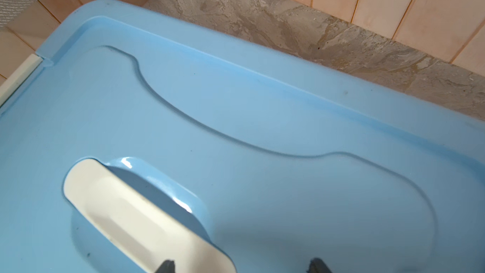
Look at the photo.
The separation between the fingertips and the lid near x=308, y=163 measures 56 mm.
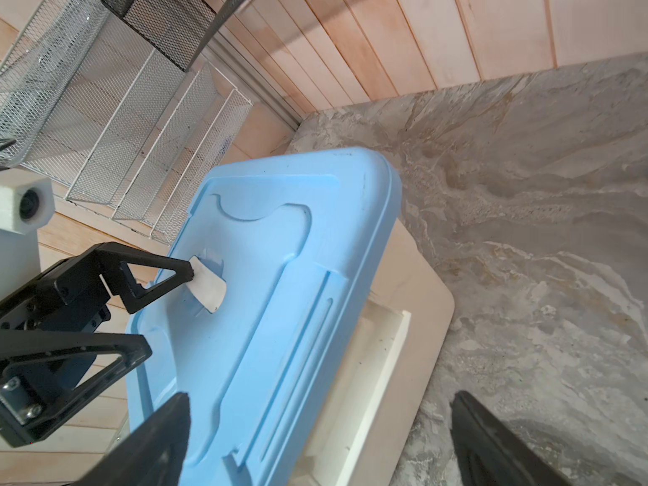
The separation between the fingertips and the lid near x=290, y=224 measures 112 mm.
